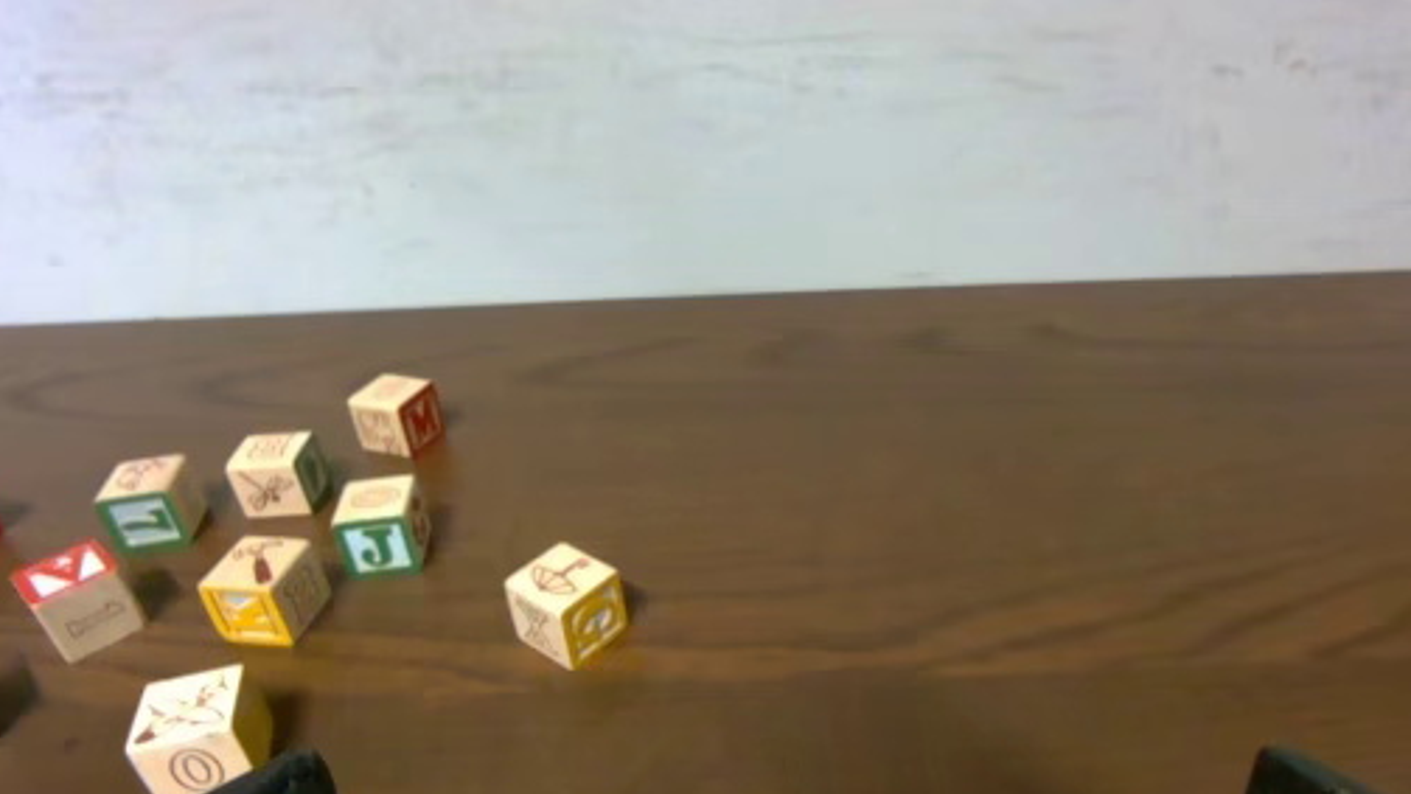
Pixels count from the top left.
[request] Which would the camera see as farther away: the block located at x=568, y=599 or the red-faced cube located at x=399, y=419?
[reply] The red-faced cube.
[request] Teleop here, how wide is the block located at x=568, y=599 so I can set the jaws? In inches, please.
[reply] 1.7 inches.
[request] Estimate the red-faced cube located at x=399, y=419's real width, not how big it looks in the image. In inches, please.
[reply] 1.6 inches.
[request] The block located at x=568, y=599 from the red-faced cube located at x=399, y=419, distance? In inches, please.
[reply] 7.0 inches.
